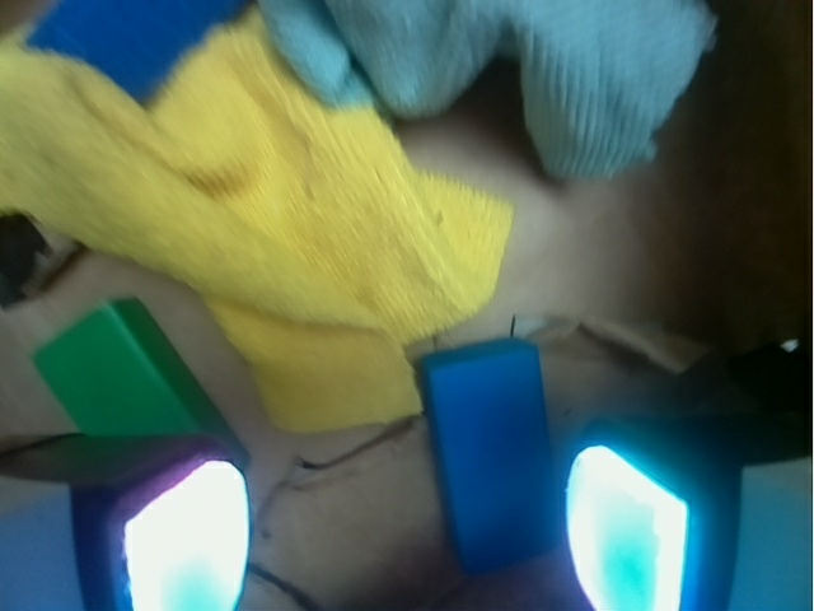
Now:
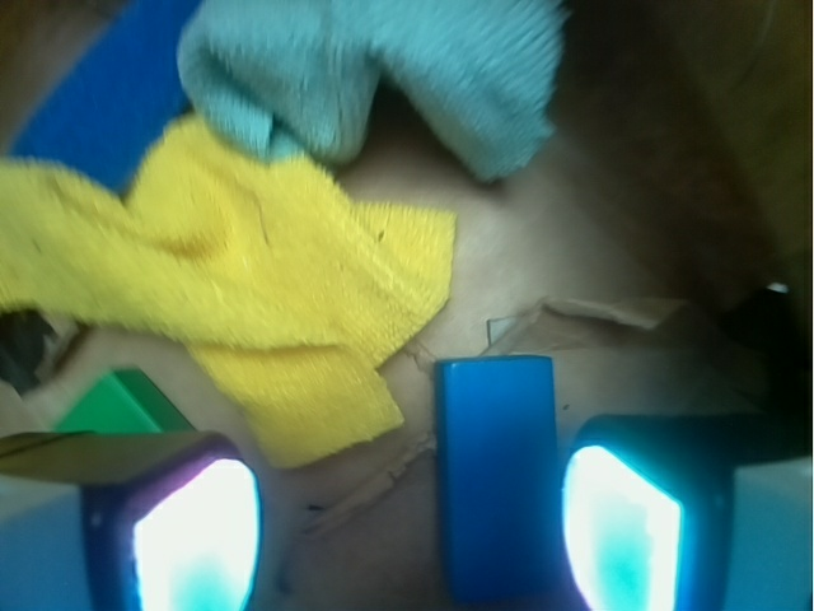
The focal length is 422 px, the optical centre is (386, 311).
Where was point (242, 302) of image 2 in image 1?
[283, 267]
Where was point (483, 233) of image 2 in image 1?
[532, 227]
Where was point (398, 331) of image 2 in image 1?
[434, 321]
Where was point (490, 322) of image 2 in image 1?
[515, 319]
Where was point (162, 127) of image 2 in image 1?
[206, 31]
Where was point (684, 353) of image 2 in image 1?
[687, 386]
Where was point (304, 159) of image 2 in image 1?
[372, 110]
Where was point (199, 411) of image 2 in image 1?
[201, 354]
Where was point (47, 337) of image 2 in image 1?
[40, 254]
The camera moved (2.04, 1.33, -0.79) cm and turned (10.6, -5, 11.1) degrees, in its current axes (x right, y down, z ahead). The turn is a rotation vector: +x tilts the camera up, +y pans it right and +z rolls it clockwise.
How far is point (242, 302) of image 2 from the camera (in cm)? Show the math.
Same point in image 1: (283, 267)
Lens distortion: small
Corrected for the turn = (283, 267) rotated by (-10.6, 5, -11.1) degrees = (322, 362)
Shift in x = 322 - 242 = 80 px
Pixels from centre = 322 - 386 = -64 px
Depth = (focal length * move right - pixels from centre * move ahead) / shift = (422 * 2.04 - (-64) * (-0.79)) / 80 = (860.88 - 50.56) / 80 = 810.32 / 80 = 10.1 cm
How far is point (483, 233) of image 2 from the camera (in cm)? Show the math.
Same point in image 1: (532, 227)
Lens distortion: small
Corrected for the turn = (532, 227) rotated by (-10.6, 5, -11.1) degrees = (558, 274)
Shift in x = 558 - 483 = 75 px
Pixels from centre = 558 - 386 = 172 px
Depth = (focal length * move right - pixels from centre * move ahead) / shift = (422 * 2.04 - 172 * (-0.79)) / 75 = (860.88 - (-135.88)) / 75 = 996.76 / 75 = 13.3 cm
